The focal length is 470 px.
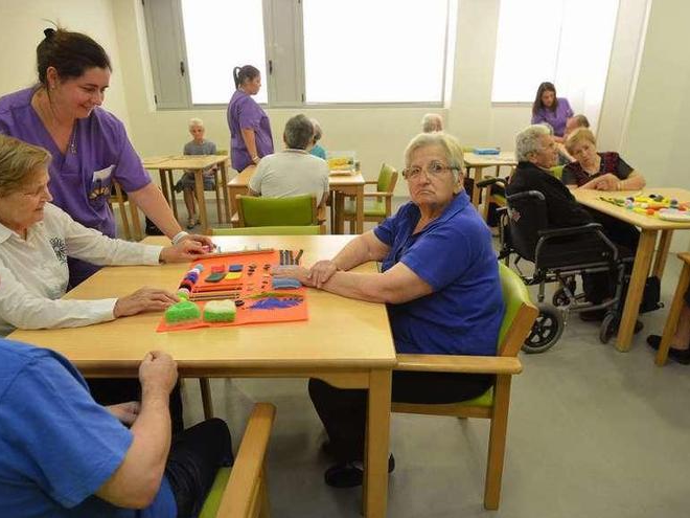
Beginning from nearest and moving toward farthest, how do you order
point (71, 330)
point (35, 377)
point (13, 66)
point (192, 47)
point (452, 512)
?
point (35, 377) → point (71, 330) → point (452, 512) → point (13, 66) → point (192, 47)

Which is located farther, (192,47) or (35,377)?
(192,47)

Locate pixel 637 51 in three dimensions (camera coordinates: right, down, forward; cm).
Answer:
(233, -165, 375)

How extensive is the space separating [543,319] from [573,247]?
467 mm

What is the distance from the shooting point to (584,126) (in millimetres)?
4299

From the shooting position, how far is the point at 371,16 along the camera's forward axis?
19.9 feet

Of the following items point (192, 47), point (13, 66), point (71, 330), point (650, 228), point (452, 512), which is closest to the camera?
point (71, 330)

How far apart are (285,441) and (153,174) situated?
17.0 feet

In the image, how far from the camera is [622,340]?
2.54 metres

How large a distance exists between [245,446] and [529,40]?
6.63 metres

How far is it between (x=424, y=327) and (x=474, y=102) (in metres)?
5.32

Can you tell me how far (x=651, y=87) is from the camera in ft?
12.2

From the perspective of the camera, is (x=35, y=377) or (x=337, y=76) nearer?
(x=35, y=377)

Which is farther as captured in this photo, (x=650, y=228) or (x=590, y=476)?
(x=650, y=228)

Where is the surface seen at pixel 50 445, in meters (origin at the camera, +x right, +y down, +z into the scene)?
(-0.40, 0.25, 0.62)

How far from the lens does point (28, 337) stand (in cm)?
117

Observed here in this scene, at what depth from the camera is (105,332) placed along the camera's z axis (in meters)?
1.19

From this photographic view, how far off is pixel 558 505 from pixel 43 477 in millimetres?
1583

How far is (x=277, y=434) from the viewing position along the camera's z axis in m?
1.91

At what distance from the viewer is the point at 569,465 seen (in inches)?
69.6

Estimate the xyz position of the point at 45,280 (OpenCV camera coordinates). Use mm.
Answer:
(-915, 67, 1406)

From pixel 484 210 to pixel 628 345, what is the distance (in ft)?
7.60

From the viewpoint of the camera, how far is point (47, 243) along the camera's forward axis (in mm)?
1449
